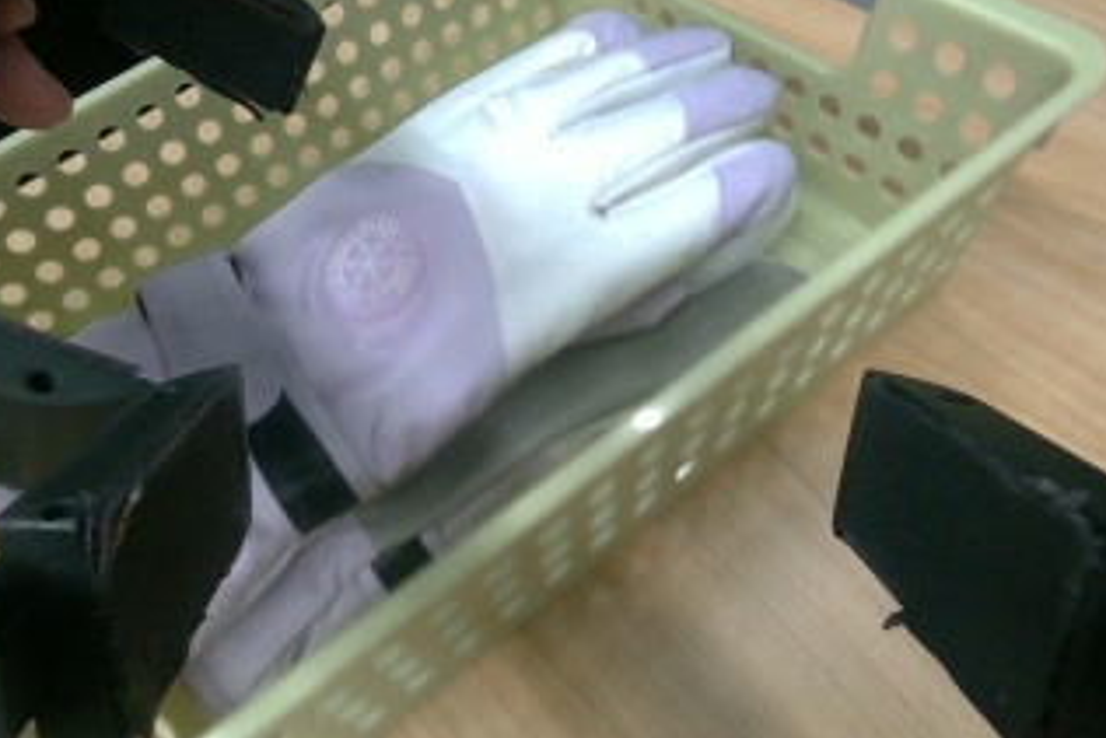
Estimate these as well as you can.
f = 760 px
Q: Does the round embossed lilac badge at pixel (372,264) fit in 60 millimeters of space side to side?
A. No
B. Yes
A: B
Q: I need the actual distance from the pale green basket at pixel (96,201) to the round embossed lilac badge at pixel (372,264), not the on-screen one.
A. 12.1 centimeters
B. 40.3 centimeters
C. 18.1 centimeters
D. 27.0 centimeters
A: A
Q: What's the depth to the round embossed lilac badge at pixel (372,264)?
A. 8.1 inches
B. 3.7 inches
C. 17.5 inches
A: A
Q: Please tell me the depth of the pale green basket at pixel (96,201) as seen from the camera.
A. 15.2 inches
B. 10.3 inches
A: B
